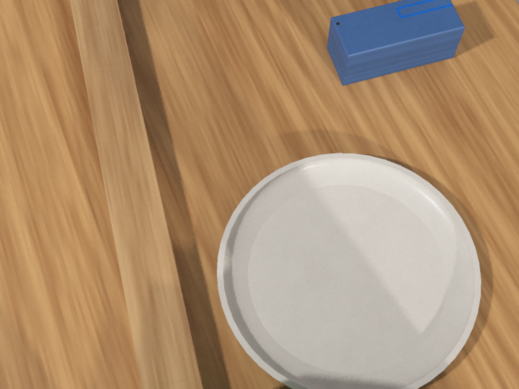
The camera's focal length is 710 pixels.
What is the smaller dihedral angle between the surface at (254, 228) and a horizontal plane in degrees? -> 14
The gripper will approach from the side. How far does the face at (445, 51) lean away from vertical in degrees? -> 0
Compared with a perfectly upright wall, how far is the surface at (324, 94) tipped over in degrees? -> 90
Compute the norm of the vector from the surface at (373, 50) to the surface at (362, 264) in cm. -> 12
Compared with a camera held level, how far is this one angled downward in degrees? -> 65
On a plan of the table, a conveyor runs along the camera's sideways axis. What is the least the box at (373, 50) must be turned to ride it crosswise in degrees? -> 74
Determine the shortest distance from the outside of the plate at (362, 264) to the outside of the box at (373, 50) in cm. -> 5
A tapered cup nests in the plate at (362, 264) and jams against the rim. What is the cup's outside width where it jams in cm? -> 12
